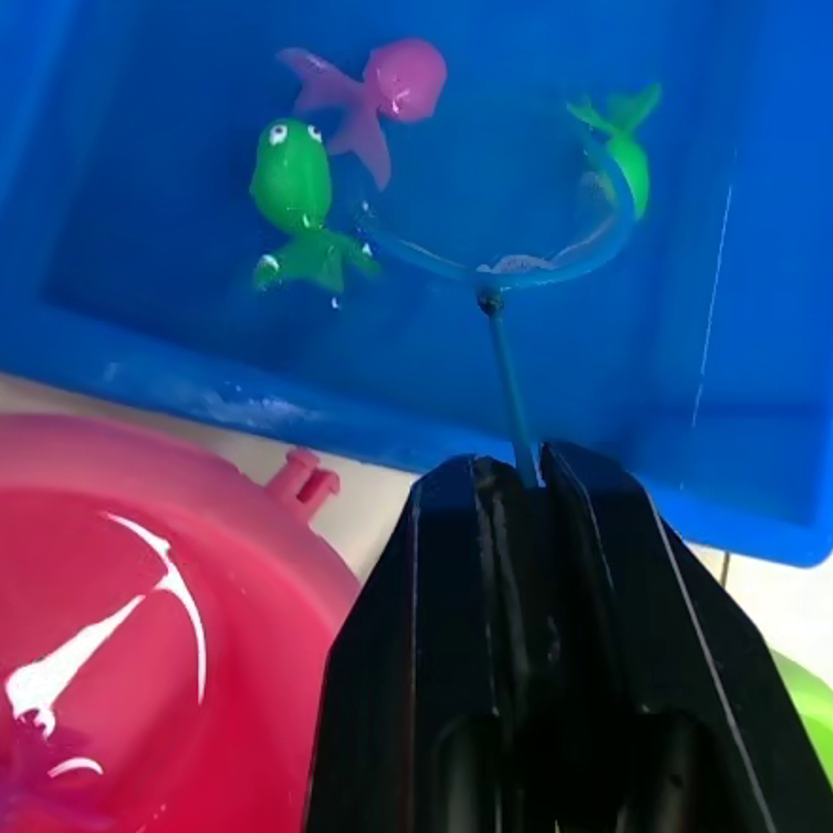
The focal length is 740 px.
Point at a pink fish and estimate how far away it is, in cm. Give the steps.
Location: (405, 70)
Edge pixels: (295, 47), (414, 122)
Apparent size = sqrt((414 - 295)^2 + (122 - 47)^2) = 141 px
Actual size ≈ 3.2 cm
Distance = focal length * actual size / apparent size = 740 * 3.2 / 141 = 16.8 cm
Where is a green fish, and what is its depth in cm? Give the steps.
Location: (291, 180)
Edge pixels: (310, 128), (316, 284)
Apparent size = sqrt((316 - 310)^2 + (284 - 128)^2) = 156 px
Actual size ≈ 3.4 cm
Distance = focal length * actual size / apparent size = 740 * 3.4 / 156 = 16.1 cm
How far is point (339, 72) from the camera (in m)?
0.174
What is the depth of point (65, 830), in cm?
15.2
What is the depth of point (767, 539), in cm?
17.3
